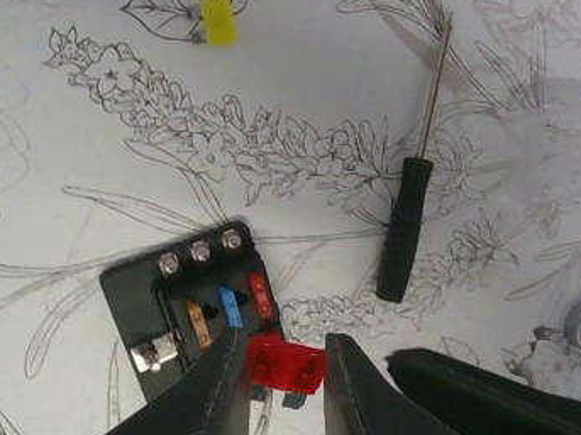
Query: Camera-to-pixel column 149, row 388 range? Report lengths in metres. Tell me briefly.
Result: Roughly 0.302 meters from the viewpoint.
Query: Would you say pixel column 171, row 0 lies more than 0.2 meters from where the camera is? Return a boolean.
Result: True
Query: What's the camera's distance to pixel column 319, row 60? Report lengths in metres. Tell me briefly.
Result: Its depth is about 0.310 meters.
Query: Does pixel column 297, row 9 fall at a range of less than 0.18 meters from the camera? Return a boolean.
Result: False
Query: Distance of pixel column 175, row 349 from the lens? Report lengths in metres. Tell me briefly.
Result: I'd estimate 0.299 meters.
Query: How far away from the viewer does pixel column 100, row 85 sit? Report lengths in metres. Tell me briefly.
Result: The camera is 0.272 meters from pixel column 100, row 85.
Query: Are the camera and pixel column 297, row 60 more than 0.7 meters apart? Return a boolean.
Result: False
